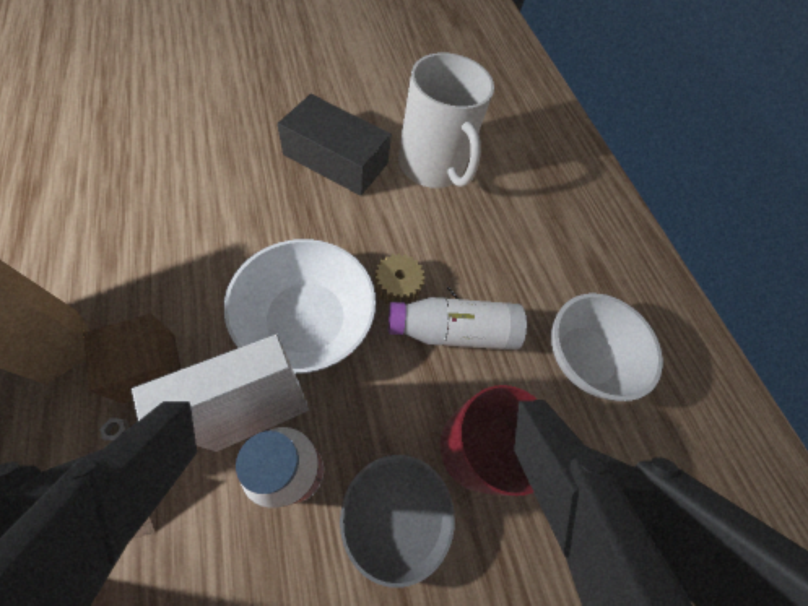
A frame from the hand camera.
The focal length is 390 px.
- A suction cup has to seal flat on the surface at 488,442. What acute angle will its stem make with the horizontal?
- ~90 deg
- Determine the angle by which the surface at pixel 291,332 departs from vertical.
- ~90 deg
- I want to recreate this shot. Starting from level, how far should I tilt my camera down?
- ~64 deg
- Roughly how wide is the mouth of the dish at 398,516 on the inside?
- ~3.2 inches
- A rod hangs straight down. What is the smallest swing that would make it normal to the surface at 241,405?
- ~90 deg
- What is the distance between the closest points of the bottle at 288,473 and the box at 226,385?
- ~0.8 inches
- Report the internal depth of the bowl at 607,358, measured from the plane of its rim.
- ~1.4 inches
